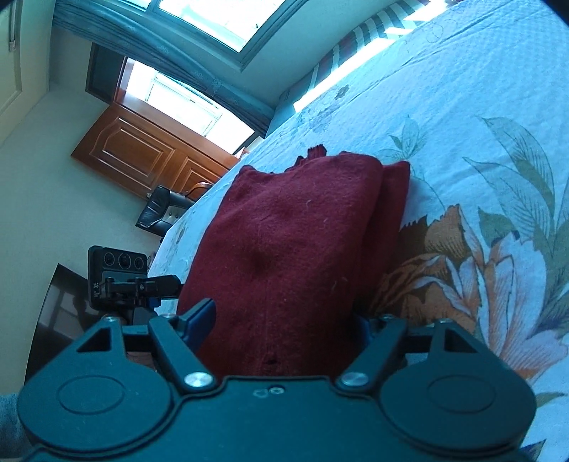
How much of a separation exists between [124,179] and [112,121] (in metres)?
0.664

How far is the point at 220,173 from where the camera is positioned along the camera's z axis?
2694mm

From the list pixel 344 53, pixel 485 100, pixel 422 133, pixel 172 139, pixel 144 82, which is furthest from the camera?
pixel 144 82

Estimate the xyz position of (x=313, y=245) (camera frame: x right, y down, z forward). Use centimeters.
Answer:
(1.6, 0.1, 12.0)

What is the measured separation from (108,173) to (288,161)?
237.3cm

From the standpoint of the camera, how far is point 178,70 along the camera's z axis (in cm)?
155.3

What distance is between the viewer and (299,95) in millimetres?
1399

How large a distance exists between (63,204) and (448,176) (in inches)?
104.93

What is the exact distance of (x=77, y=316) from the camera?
1.567m

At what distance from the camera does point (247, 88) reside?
1.791 meters

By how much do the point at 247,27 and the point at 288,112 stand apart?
891 mm

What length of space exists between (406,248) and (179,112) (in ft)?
15.182

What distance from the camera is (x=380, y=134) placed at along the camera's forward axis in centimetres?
20.8

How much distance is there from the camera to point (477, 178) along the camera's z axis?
0.376 ft

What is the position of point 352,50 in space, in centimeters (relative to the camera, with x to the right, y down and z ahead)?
(39.3, -103.0, 110.2)

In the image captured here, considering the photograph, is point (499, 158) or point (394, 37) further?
point (394, 37)

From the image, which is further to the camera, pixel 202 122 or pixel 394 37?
pixel 202 122

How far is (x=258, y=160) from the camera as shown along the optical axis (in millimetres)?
475

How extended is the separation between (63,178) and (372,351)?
275.6cm

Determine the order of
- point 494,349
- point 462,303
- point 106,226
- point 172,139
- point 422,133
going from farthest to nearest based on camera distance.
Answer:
1. point 172,139
2. point 106,226
3. point 422,133
4. point 462,303
5. point 494,349

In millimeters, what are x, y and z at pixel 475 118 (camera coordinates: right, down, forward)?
(131, -83, 126)

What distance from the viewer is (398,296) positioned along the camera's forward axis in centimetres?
13.1

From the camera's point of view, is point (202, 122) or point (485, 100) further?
point (202, 122)
